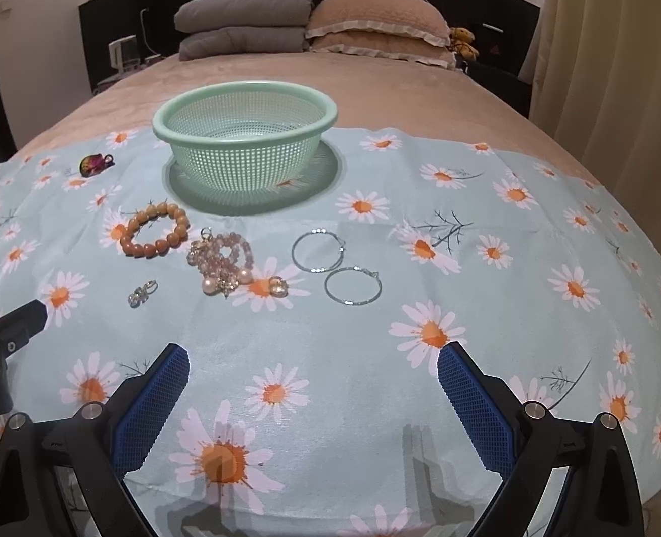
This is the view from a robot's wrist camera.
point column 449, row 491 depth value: 13.3 cm
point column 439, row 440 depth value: 15.5 cm
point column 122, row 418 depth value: 6.0 cm
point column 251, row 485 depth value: 13.1 cm
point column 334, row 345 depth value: 19.7 cm
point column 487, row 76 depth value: 125.1 cm
